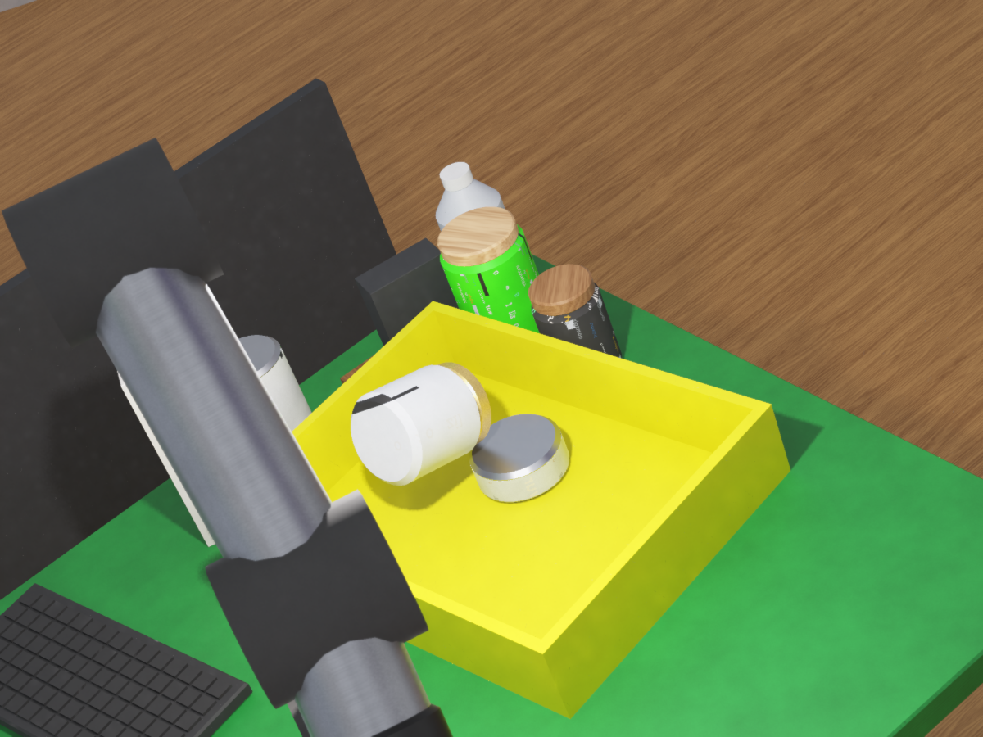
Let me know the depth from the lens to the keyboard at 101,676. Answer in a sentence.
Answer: The keyboard at 101,676 lies at roughly 5.7 feet from the camera.
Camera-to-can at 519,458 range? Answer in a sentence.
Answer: The can at 519,458 lies at roughly 5.8 feet from the camera.
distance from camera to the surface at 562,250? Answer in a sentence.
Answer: Measured from the camera, the surface at 562,250 is 11.5 feet away.
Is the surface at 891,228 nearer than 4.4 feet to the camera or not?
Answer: no
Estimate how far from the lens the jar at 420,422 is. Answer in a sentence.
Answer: The jar at 420,422 sits 5.6 feet from the camera.
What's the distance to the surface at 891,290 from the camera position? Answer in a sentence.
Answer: The surface at 891,290 sits 10.3 feet from the camera.
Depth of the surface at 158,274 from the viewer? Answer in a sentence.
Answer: The image puts the surface at 158,274 at a depth of 3.2 feet.
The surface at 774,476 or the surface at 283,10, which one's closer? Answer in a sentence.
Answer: Between the surface at 283,10 and the surface at 774,476, the one closer to the camera is the surface at 774,476.
